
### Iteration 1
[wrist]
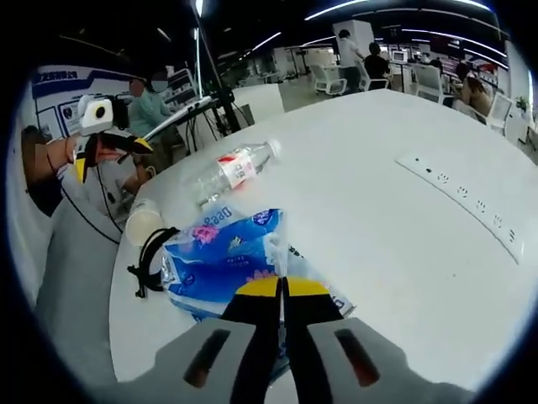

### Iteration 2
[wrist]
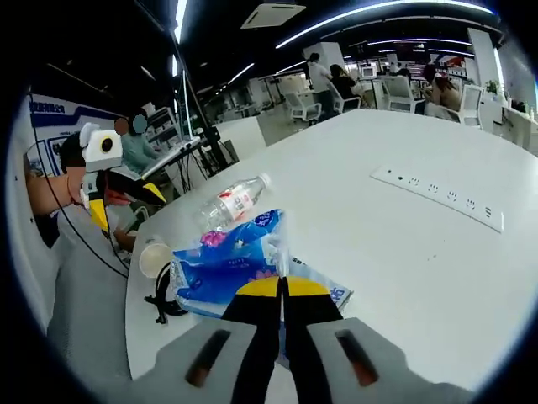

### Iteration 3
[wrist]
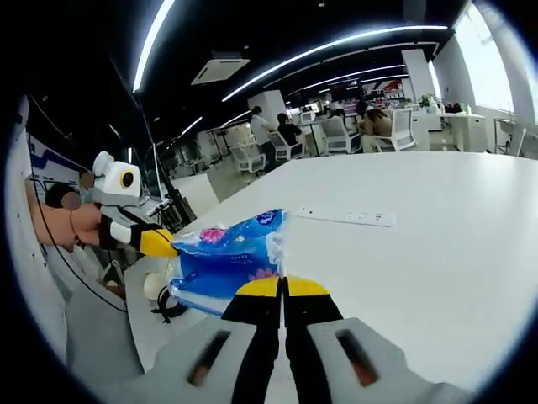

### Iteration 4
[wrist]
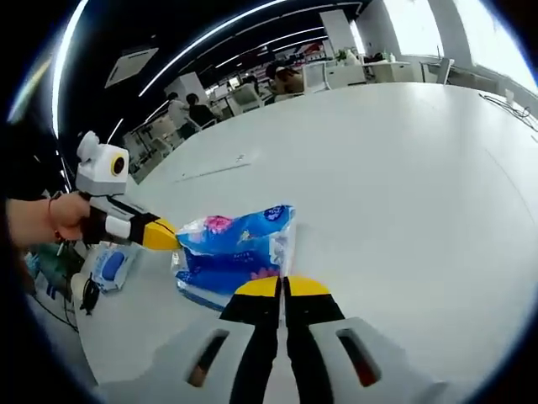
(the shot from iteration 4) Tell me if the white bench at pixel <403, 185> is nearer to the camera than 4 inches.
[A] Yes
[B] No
[B]
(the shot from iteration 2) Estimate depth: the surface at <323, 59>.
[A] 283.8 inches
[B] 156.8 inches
[B]
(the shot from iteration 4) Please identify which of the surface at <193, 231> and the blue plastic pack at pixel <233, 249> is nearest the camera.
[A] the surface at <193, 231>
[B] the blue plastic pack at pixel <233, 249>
[B]
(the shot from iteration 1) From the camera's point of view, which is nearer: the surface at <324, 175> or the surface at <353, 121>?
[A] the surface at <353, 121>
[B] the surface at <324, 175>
[B]
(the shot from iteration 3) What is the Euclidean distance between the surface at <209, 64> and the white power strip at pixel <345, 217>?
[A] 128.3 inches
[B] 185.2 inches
[A]
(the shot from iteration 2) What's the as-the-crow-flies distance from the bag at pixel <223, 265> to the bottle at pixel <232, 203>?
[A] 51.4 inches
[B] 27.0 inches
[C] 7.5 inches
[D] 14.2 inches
[C]
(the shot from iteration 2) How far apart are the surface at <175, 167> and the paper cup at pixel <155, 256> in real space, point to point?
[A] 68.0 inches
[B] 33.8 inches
[A]
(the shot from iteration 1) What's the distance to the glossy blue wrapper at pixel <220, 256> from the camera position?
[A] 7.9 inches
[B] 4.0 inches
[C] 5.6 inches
[C]
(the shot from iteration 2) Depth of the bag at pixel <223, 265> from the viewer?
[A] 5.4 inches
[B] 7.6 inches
[A]
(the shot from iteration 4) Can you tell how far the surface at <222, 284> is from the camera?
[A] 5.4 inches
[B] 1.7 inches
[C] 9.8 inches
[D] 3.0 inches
[A]
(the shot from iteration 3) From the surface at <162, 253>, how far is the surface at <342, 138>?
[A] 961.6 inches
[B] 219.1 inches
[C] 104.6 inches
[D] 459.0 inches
[C]
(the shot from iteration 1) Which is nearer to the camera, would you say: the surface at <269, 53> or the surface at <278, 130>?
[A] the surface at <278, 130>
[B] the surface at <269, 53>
[A]
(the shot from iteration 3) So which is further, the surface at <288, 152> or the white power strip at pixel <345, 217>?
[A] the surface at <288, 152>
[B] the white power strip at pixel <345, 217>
[A]
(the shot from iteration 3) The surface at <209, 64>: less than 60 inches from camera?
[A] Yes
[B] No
[B]
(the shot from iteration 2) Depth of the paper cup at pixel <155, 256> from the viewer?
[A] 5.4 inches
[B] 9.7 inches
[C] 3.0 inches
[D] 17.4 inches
[B]
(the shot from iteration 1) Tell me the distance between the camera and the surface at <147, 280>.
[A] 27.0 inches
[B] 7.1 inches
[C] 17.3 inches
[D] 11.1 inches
[B]
